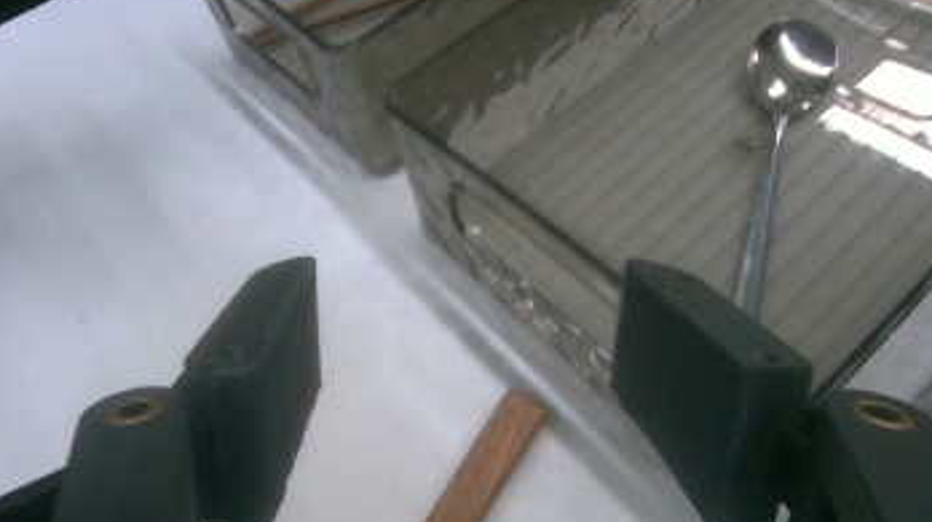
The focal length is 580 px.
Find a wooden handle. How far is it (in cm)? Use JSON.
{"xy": [515, 421], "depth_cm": 20.1}
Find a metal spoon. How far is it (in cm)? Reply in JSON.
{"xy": [791, 62], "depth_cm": 25.2}
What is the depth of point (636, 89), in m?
0.284
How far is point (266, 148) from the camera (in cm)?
30.3
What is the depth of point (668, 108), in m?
0.275
